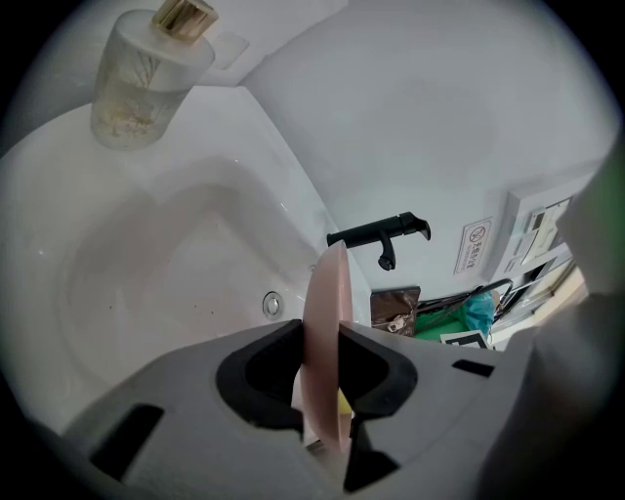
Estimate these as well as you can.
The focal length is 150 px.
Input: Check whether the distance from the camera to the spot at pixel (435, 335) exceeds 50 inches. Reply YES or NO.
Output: NO.
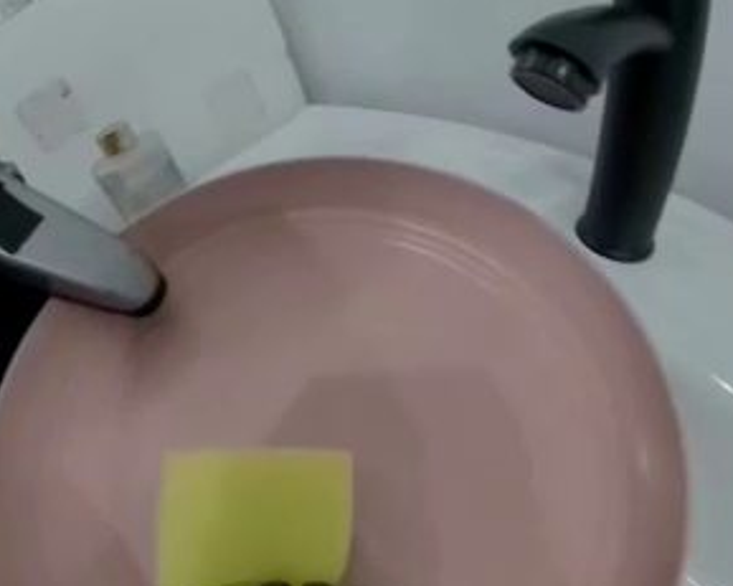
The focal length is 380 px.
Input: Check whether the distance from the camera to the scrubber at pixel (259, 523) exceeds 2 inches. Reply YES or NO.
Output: YES.
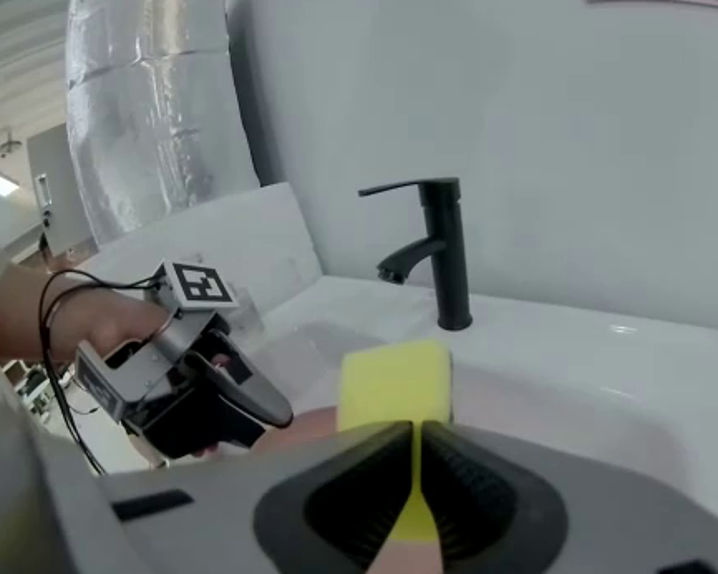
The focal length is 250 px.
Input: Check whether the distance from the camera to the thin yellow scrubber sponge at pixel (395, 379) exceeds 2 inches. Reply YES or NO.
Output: YES.
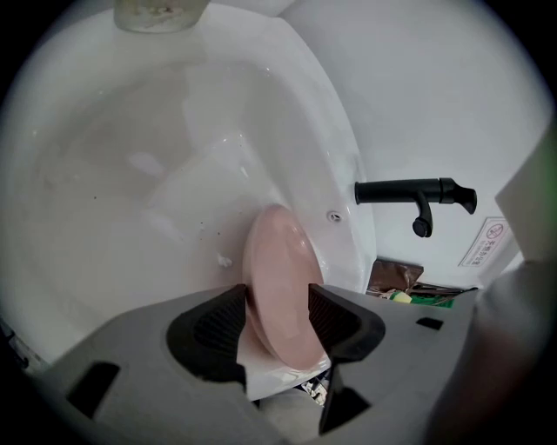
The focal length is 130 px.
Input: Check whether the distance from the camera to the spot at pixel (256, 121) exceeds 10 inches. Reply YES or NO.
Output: NO.
